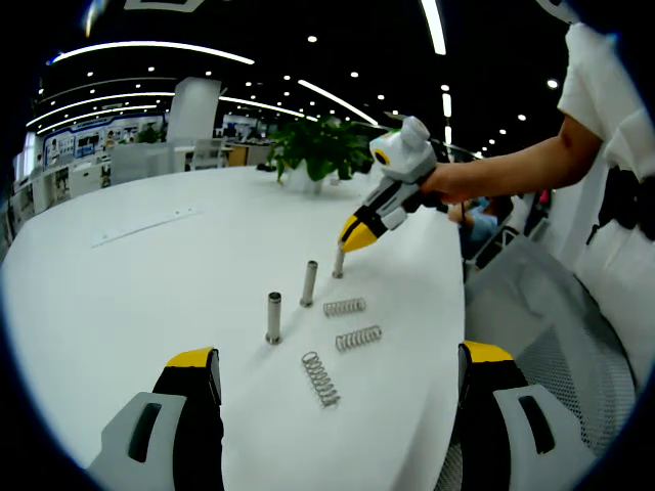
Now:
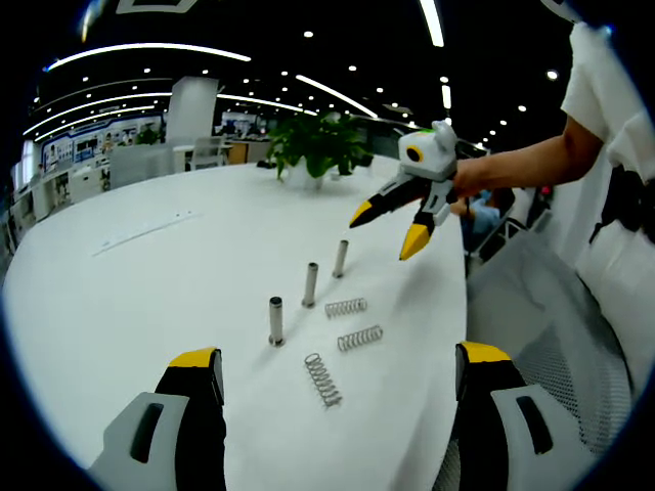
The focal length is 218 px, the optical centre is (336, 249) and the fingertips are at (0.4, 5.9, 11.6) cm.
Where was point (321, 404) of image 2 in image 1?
[318, 404]
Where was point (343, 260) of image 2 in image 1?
[342, 260]
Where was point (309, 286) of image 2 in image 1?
[308, 285]
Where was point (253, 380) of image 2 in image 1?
[250, 377]
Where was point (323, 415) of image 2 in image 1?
[321, 415]
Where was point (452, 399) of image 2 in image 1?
[454, 400]
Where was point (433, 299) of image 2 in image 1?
[431, 301]
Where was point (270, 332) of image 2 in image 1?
[267, 330]
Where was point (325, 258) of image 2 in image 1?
[324, 257]
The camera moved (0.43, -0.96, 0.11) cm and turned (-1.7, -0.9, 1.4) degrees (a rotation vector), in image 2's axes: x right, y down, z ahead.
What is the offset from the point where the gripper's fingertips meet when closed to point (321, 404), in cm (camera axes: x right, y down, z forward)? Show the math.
Match in image 1: (318, 404)
Lens distortion: too large to triangulate
Depth ≈ 15.3 cm
Right of the camera ≈ -1.3 cm
Down from the camera ≈ 13.5 cm
Offset = (right, down, depth) - fingertips = (-1.3, 13.5, 15.3) - (0.4, 5.9, 11.6) = (-1.7, 7.6, 3.7) cm
Between the fingers? no
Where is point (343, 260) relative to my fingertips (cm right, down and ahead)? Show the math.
Match in image 1: (342, 260)
Lens distortion: small
Corrected for the turn = (342, 260) rotated by (1.7, 0.9, -1.4) degrees = (346, 253)
Shift in y = 253 - 260 = -7 px, too small to triangulate
Depth ≈ 31.9 cm
Right of the camera = (x - centre x) · depth / focal length = (343 - 336) · 31.9 / 218 = 1.0 cm
Down from the camera = (y - centre y) · depth / focal length = (260 - 249) · 31.9 / 218 = 1.6 cm
Offset = (right, down, depth) - fingertips = (1.0, 1.6, 31.9) - (0.4, 5.9, 11.6) = (0.6, -4.3, 20.3) cm
Between the fingers? no
